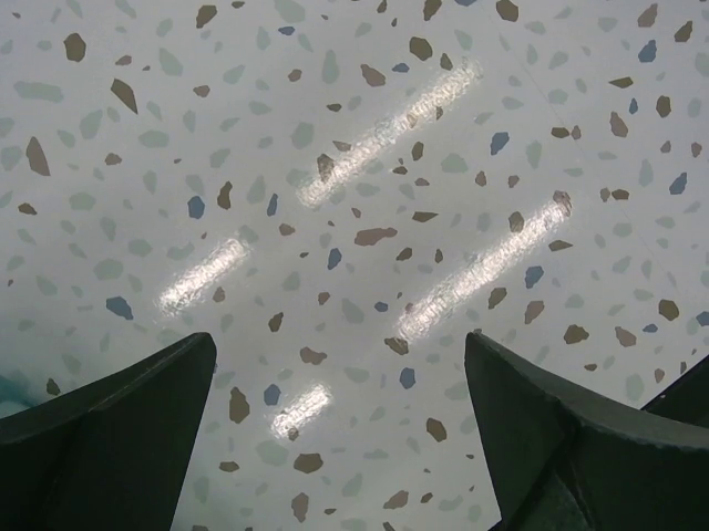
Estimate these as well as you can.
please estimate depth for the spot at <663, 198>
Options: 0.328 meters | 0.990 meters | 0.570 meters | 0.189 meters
0.328 meters
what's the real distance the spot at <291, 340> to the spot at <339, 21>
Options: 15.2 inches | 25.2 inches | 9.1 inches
9.1 inches
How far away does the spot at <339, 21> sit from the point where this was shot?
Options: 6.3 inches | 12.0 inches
12.0 inches
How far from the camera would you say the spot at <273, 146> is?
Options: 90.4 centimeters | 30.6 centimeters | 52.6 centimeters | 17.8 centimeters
30.6 centimeters
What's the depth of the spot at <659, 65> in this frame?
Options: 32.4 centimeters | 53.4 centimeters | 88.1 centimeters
32.4 centimeters
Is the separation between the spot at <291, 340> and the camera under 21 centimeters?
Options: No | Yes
No
